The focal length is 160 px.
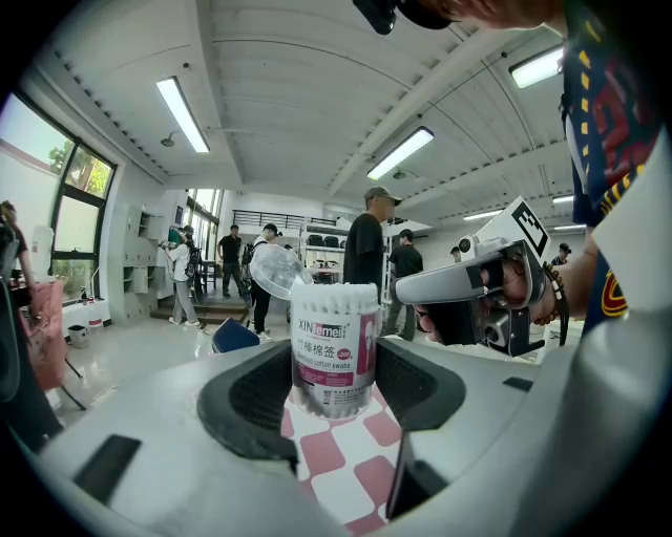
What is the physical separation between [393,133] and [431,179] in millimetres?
1552

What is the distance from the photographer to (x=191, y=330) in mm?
1888

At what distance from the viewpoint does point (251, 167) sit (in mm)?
2570

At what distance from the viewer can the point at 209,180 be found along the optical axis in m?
2.580

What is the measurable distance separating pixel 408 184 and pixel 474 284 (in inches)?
147.77

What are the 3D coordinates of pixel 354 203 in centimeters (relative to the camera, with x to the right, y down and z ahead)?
(50.8, -156.2, 381.7)

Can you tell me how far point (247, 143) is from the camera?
1.899 m

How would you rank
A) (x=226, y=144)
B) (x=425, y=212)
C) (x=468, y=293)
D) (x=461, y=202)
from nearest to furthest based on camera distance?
(x=468, y=293) < (x=226, y=144) < (x=461, y=202) < (x=425, y=212)

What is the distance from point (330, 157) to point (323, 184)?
953mm

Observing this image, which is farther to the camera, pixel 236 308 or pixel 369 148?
pixel 236 308

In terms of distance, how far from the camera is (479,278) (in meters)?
0.101

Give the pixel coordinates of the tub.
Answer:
[334,404]

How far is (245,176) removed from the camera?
9.256 feet

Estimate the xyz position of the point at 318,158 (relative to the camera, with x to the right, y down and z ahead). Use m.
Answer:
(-0.266, -1.852, 2.428)

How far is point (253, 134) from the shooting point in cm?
174.1

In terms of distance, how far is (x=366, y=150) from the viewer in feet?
6.326

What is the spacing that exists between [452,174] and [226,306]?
4977mm

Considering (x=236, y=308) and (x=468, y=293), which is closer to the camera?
(x=468, y=293)
